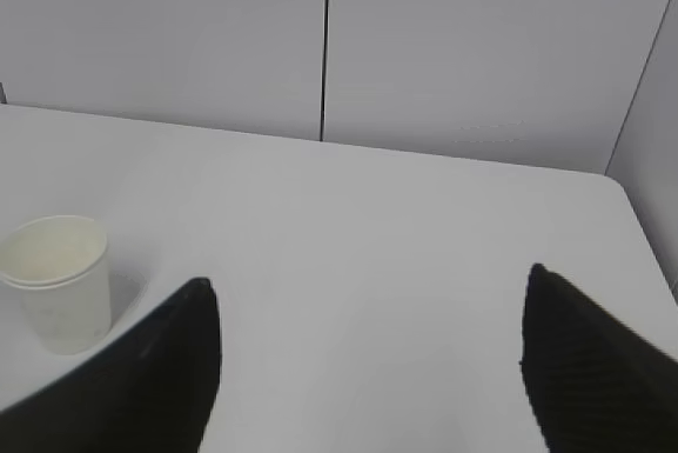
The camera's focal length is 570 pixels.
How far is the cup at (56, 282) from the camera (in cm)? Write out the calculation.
True span ~ 10.6 cm
Endpoints: (47, 217), (68, 354)
Apparent span = sqrt((68 - 47)**2 + (354 - 217)**2) = 139 px
Distance from the camera = focal length * true span / apparent span = 570 * 10.6 / 139 = 43.5 cm
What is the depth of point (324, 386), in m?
0.444
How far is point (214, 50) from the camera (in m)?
0.693
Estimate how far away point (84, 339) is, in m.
0.445
